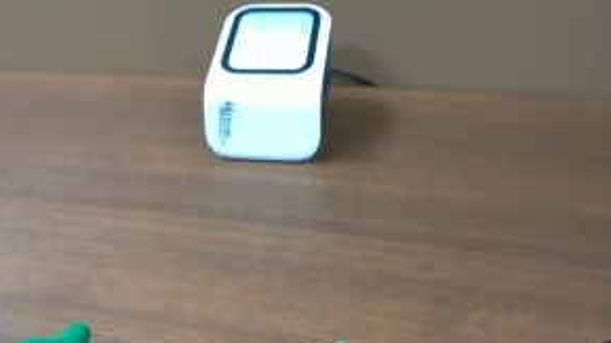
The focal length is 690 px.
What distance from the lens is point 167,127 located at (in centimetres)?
58.4

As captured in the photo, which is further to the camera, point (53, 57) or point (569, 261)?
point (53, 57)

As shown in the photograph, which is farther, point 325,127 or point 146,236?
point 325,127

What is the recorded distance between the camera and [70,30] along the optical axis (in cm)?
68.3

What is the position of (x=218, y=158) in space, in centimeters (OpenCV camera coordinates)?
(-6.9, -1.0, 53.2)

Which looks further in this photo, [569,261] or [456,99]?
[456,99]

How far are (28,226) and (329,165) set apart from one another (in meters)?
0.220

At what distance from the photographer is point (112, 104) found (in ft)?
2.081

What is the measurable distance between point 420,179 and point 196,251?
0.557 ft

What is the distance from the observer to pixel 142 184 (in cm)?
50.4

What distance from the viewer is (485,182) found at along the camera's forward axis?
1.609ft

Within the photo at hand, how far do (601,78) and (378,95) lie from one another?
0.189 metres

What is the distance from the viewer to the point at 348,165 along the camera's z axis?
1.700 feet

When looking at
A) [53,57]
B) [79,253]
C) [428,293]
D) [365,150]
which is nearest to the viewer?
[428,293]

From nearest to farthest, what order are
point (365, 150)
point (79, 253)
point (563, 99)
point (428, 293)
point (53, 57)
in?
point (428, 293) → point (79, 253) → point (365, 150) → point (563, 99) → point (53, 57)

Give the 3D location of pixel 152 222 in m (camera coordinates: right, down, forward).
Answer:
(-0.103, 0.034, 0.459)

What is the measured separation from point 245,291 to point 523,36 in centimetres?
34.8

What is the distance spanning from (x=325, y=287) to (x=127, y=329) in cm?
11.2

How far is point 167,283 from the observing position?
0.403 m

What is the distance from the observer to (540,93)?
0.613m

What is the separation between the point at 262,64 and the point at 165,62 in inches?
7.59

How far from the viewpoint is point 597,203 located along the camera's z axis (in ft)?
1.516

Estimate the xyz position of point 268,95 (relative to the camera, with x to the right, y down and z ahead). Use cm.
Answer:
(-2.8, -5.7, 50.4)
